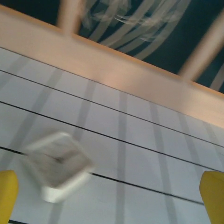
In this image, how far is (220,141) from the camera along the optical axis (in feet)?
1.890

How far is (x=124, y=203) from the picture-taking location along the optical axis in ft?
1.036

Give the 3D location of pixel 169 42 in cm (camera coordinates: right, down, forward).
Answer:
(14.8, -17.8, 47.8)

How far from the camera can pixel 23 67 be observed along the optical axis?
479mm

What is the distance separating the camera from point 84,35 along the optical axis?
1.569 feet

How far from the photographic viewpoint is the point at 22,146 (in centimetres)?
31.7

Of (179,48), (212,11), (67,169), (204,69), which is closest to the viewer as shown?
(67,169)

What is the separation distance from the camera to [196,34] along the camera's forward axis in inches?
18.15

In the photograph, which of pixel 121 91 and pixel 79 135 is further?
pixel 121 91

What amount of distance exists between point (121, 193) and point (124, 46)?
0.358 m

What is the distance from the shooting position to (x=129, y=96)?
0.569 metres

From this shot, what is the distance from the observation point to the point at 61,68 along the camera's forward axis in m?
0.539

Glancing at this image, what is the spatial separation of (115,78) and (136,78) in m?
0.062

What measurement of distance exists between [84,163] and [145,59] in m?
0.339

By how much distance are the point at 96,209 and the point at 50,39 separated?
0.425 meters

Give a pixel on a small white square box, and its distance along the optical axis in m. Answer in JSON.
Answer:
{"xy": [58, 165], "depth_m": 0.282}

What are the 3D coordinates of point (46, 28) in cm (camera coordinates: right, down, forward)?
(-16.8, -21.6, 46.9)

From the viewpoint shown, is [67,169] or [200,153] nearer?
[67,169]
